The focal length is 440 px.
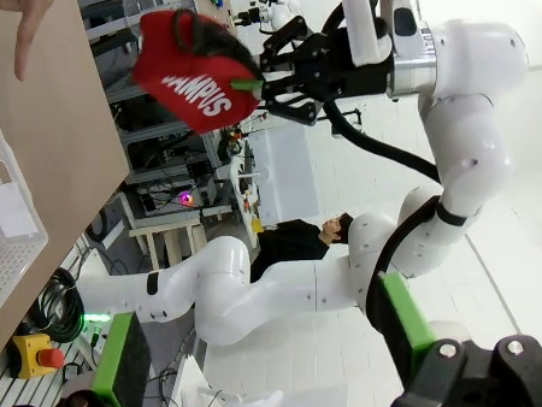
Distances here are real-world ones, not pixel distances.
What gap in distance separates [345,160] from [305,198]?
1365mm

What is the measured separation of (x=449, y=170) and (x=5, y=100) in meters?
0.646

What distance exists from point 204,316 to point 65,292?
309mm

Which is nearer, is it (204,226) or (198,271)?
(198,271)

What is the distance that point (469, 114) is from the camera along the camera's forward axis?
46.1 cm

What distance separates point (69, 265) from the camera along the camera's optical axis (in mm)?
920

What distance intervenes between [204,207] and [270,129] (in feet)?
2.250

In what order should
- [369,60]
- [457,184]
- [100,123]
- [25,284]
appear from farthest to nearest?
[100,123]
[25,284]
[457,184]
[369,60]

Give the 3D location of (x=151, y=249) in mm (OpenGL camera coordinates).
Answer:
(-829, -329, -2960)

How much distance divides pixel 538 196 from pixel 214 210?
9.979 ft

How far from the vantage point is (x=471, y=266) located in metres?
3.157

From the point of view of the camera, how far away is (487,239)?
3375 millimetres

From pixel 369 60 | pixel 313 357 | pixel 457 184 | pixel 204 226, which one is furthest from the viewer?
pixel 204 226

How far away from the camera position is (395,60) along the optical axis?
43.3 centimetres

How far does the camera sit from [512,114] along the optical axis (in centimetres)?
388.0

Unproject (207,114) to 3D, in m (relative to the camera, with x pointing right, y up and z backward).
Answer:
(-0.078, 0.109, -0.528)

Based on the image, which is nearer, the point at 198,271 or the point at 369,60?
the point at 369,60

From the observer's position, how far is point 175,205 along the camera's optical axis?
3.000m

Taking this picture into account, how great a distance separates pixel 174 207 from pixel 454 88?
8.861ft

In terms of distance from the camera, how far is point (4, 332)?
521mm

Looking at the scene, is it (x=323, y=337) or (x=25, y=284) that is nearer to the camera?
(x=25, y=284)

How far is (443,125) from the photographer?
480mm

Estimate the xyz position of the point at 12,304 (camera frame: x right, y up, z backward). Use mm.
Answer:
(-373, -153, -551)
